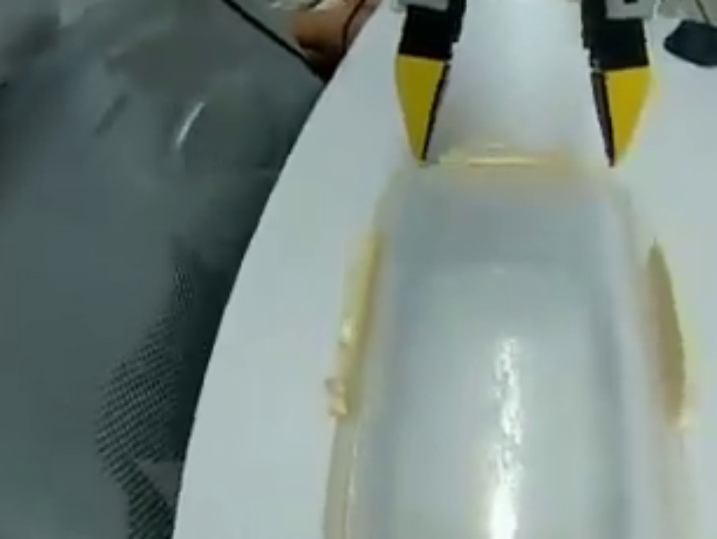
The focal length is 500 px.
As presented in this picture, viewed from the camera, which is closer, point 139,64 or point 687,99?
point 139,64

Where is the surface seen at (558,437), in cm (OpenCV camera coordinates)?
(8.7, 7.3, 19.4)

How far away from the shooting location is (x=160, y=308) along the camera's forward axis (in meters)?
0.275

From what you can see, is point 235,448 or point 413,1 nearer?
point 413,1

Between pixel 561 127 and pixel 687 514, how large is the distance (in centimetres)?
27.4

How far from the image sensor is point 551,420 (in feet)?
0.654

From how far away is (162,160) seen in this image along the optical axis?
29.3 cm

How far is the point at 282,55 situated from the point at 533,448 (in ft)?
1.179

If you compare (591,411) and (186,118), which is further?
(186,118)

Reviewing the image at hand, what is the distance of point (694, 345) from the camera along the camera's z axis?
210mm

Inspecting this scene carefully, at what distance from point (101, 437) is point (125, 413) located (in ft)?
0.067

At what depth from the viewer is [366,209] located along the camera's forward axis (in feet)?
0.996

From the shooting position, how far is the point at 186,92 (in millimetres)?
314

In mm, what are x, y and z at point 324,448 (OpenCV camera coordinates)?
(-18, 80, 216)

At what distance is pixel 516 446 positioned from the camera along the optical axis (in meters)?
0.196

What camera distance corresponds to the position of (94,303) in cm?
23.6

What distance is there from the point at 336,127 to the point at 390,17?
0.697 feet

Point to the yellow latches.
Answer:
(659, 331)
